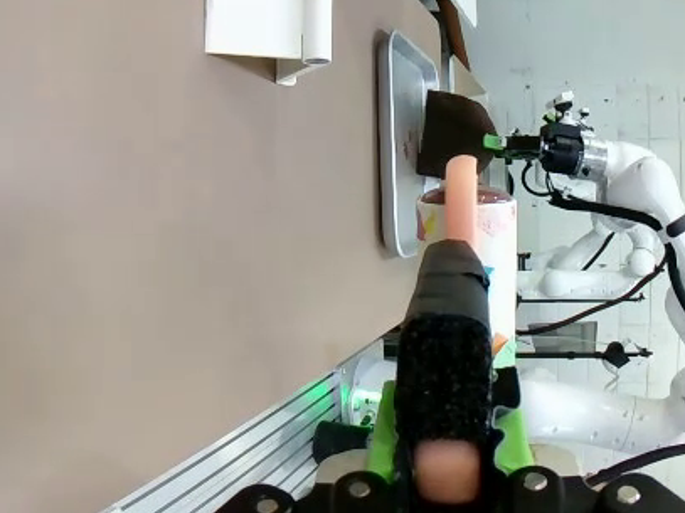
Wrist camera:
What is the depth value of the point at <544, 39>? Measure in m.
3.69 meters.
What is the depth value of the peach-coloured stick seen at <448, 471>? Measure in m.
0.11 meters.
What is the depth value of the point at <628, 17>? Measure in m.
3.40 meters.
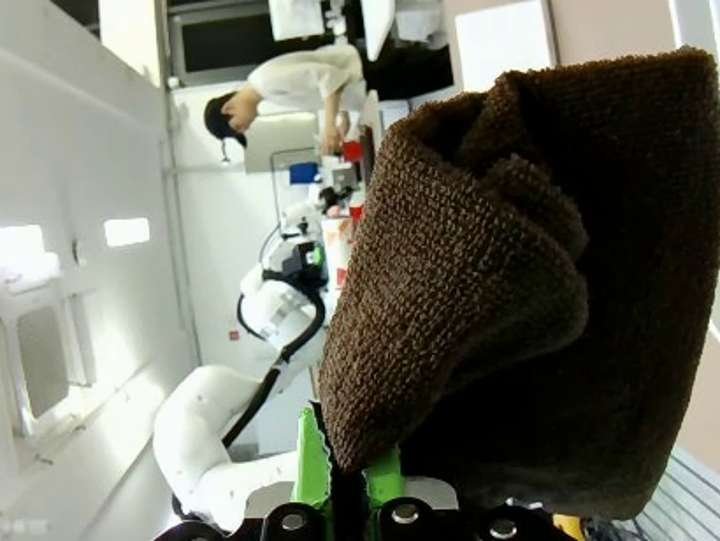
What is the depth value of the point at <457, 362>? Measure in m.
0.12 meters.
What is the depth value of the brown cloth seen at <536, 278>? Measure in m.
0.11 meters.
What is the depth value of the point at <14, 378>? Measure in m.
2.62 meters.
